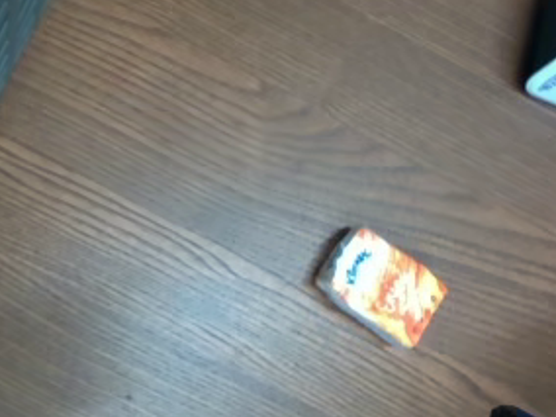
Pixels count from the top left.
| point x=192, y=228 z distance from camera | 43.2 cm. |
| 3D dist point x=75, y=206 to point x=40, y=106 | 7.2 cm. |
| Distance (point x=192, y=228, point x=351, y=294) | 11.4 cm. |
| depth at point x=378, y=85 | 49.5 cm. |
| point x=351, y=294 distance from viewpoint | 43.0 cm. |
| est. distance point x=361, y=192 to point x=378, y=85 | 8.5 cm. |
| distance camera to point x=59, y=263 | 40.0 cm. |
